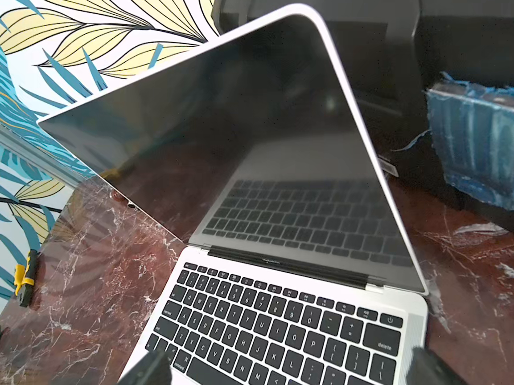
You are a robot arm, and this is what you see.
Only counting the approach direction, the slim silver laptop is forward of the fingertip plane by 104 mm.
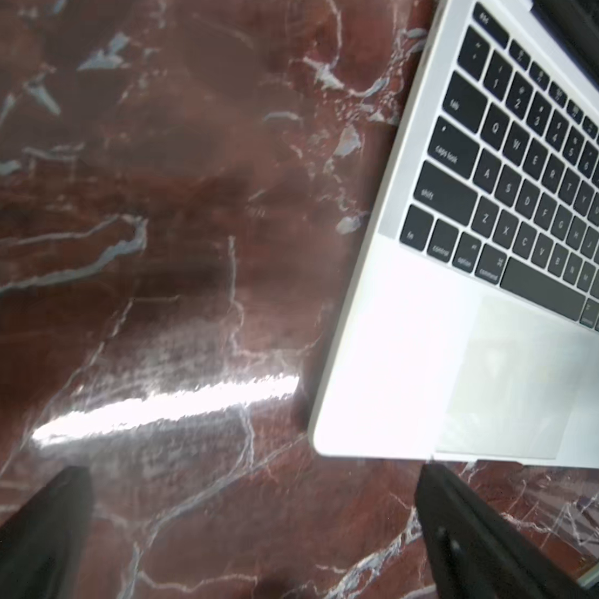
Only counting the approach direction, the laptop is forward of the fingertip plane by 153 mm.
